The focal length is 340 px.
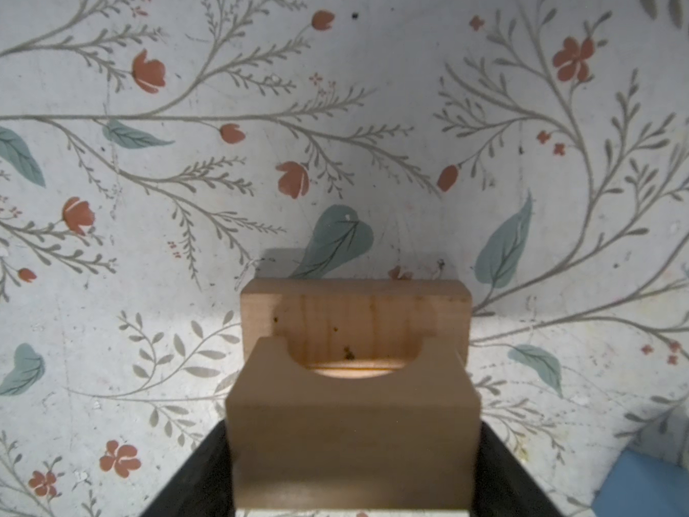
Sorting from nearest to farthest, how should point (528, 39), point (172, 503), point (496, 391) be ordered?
point (172, 503) < point (528, 39) < point (496, 391)

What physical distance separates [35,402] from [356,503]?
5.46 inches

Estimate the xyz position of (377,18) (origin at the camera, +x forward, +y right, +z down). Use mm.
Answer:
(104, 10, -70)

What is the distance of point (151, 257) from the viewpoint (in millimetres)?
126

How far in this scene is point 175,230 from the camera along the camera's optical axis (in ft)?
0.406

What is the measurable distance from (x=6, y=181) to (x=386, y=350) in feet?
0.466

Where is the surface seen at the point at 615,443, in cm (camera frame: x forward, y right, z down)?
(13.5, 10.7, 6.8)

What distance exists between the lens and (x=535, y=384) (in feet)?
0.429

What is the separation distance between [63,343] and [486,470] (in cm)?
15.2

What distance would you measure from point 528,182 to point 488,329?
51 mm

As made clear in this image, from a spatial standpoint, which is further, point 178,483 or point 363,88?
point 363,88

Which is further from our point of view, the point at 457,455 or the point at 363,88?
the point at 363,88

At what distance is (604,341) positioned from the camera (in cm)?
12.5

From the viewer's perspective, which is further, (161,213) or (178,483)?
(161,213)

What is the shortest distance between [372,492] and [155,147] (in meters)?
0.117

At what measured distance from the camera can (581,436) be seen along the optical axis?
13.5 cm

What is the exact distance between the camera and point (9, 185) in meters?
0.123

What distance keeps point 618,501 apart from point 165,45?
22.2cm

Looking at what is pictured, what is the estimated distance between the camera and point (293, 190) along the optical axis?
11.8 cm

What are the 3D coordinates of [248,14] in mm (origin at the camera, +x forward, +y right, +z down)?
(106, -30, -72)

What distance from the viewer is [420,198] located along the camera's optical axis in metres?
0.117

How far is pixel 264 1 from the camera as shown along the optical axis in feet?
0.344

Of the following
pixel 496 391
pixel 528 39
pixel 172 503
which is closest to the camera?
pixel 172 503
